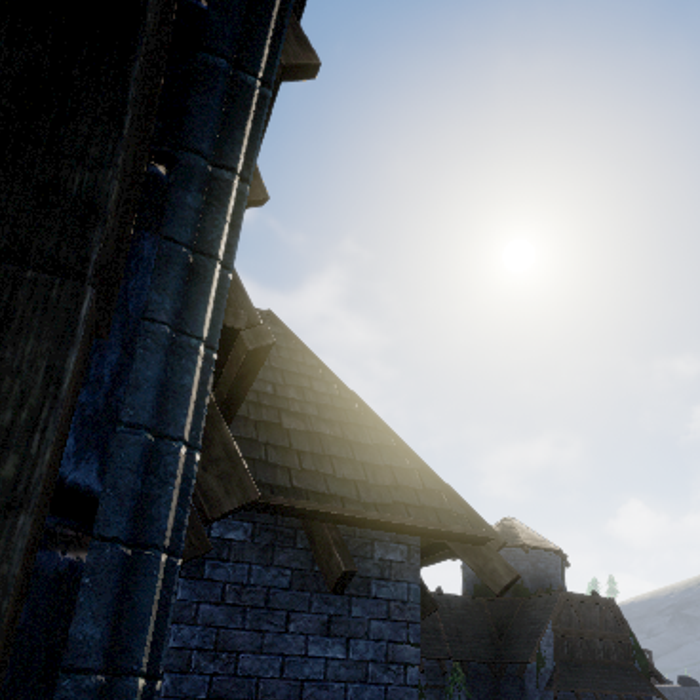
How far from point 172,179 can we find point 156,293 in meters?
0.21

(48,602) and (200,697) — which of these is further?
(200,697)

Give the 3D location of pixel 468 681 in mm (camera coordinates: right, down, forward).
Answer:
(5501, 15411, 26356)

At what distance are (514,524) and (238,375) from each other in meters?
33.5

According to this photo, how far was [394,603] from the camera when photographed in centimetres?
560

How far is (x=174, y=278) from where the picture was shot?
1121 millimetres

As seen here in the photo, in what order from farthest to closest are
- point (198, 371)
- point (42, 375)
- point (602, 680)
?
point (602, 680), point (198, 371), point (42, 375)

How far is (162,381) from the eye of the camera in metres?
1.05

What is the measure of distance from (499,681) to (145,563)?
3107 cm

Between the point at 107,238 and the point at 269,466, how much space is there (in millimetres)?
4726

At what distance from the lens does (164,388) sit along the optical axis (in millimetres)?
1052

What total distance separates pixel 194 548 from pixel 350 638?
1942mm

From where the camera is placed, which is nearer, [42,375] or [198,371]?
[42,375]

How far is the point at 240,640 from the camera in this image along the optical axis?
16.3ft

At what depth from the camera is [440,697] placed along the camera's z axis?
84.0 ft

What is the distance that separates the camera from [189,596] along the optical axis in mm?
5002

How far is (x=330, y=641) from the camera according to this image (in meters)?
5.23

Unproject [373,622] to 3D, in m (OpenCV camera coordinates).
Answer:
(0.22, 2.58, 5.44)

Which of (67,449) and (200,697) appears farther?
(200,697)

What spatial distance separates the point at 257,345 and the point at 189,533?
2.24m

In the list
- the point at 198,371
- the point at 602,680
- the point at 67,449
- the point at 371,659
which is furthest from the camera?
the point at 602,680

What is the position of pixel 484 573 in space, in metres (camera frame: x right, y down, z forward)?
(1.28, 2.14, 5.54)

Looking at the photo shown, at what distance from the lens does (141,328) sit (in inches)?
42.1
